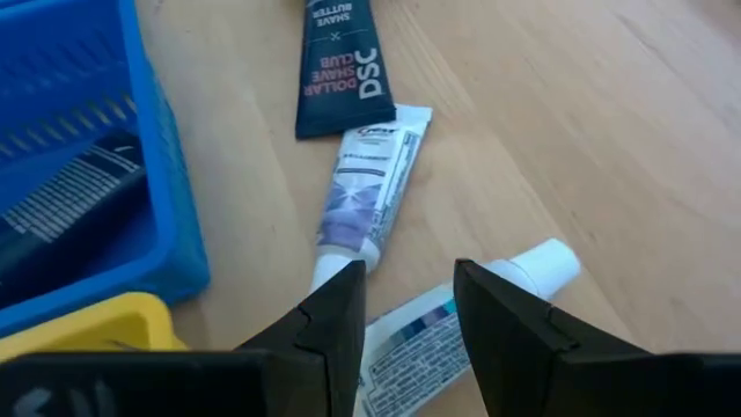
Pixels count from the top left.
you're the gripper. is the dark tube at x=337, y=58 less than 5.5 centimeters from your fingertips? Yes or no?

no

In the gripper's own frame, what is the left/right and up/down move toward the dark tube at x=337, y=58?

left 2.6 centimeters / up 6.1 centimeters

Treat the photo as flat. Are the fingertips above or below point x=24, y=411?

above

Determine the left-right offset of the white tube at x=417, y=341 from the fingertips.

right 0.4 centimeters

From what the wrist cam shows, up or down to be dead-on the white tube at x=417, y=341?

down

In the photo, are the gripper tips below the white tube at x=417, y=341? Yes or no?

no

